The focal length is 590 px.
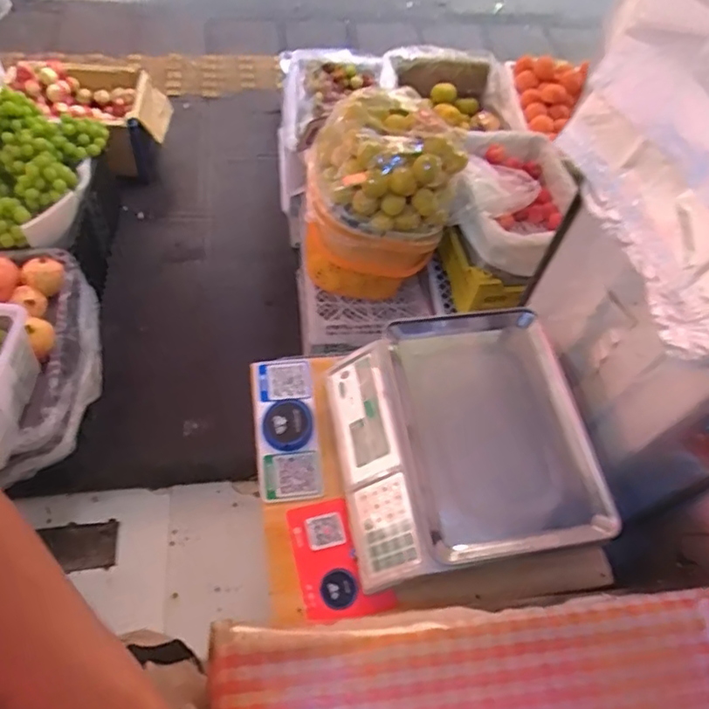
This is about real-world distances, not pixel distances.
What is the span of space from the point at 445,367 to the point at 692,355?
1.060 feet

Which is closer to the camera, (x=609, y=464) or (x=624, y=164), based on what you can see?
(x=624, y=164)

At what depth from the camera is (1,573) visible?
311mm

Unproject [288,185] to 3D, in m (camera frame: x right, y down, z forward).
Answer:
(-0.175, -0.448, 1.573)

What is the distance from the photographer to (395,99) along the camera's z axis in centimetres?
123.5

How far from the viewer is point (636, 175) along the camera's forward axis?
0.57 m

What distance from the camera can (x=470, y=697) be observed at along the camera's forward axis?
575 millimetres

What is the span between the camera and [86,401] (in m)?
1.30

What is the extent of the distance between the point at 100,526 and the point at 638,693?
1.24 metres

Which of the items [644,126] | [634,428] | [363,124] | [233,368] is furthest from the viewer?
[233,368]

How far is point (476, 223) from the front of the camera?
1212 millimetres

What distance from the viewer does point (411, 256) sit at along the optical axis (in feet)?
4.17

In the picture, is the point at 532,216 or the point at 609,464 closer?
the point at 609,464

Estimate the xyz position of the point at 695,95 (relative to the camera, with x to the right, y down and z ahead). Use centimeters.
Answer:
(27.6, -20.9, 48.0)

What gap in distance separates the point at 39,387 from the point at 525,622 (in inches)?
40.87

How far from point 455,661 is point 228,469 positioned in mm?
1034

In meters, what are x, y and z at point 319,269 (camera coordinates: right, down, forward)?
(-0.079, -0.191, 1.332)

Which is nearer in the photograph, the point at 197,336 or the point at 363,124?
the point at 363,124

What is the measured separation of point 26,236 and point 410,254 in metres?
0.88

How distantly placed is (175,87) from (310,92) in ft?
2.80

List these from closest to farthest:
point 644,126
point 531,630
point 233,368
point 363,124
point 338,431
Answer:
point 644,126
point 531,630
point 338,431
point 363,124
point 233,368

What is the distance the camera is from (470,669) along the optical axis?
586 mm

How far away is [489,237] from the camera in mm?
1192
